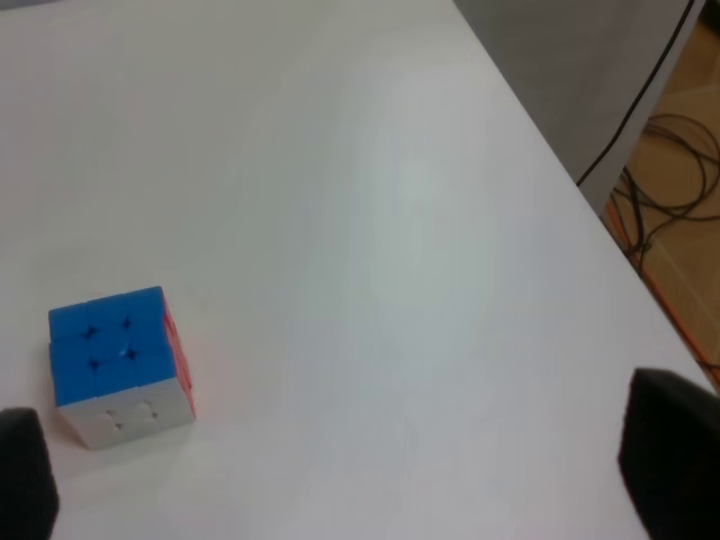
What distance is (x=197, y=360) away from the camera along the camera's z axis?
0.316 meters

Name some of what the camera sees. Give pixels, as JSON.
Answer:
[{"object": "cube", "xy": [118, 362]}, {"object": "floor", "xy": [674, 169]}]
